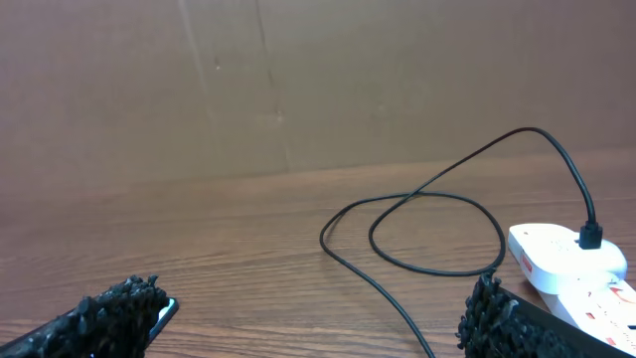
[request] Along the viewing direction, how far away is the spot at (59,220)? No need to be exact. Tell me briefly.
[reply] About 64 cm from the camera.
[request] How far does the spot at (42,310) lie from the point of view of this shot? No need to be exact. Tell me briefly.
[reply] 40 cm, roughly.
[request] Please determine whether the spot at (113,95) is closer to the camera than the spot at (455,41).
[reply] no
[request] From the camera's point of view, is the spot at (267,89) more than 30 cm away?
[reply] yes
[request] Please report the distance between the lens and the spot at (418,39). No need to be exact. Tell me briefly.
[reply] 53 cm.
[request] How far off is the spot at (455,41) from the spot at (42,310)? No need to be exact. Tell me briefly.
[reply] Straight line: 70 cm.
[request] What is the depth value of the spot at (439,331)? No need to be exact. Tell me briefly.
[reply] Around 28 cm.
